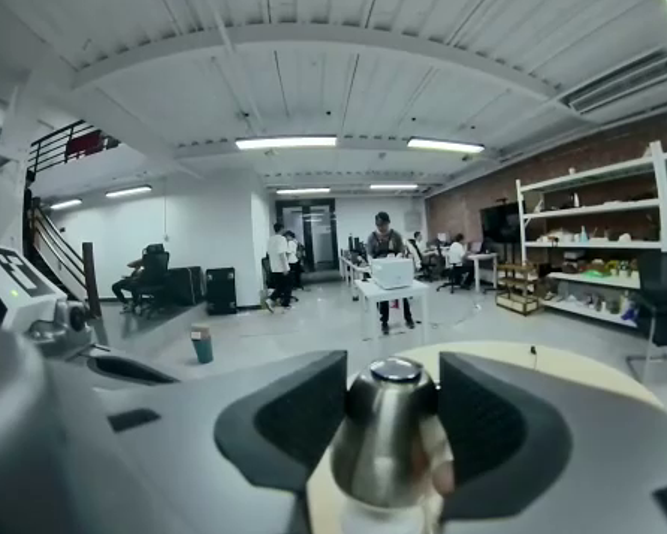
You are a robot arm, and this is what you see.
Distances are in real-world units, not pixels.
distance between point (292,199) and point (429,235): 359.9 cm
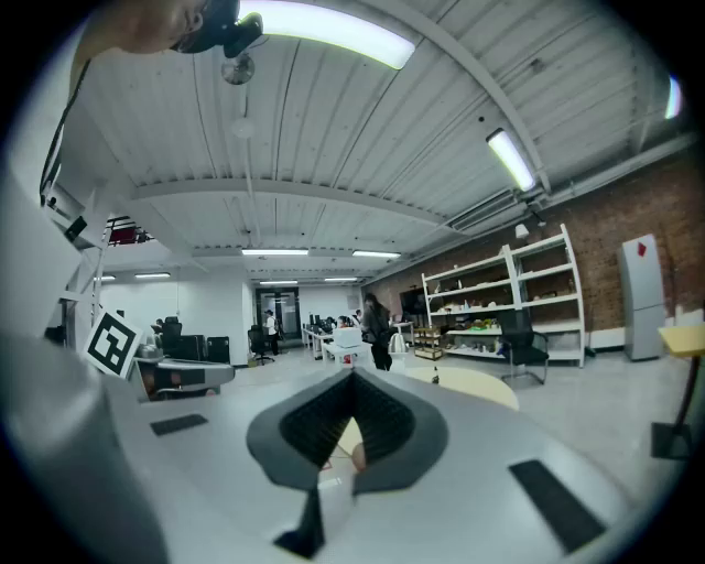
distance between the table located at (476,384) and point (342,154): 227.0 cm
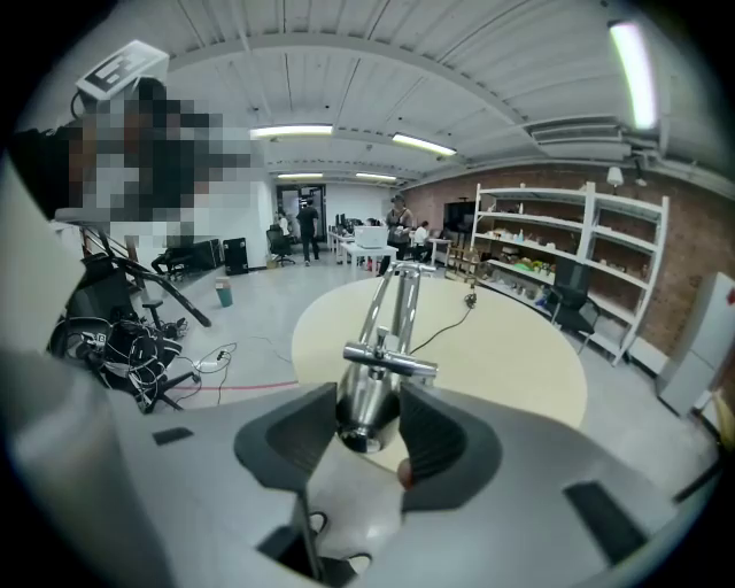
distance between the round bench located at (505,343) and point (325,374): 52.3 cm
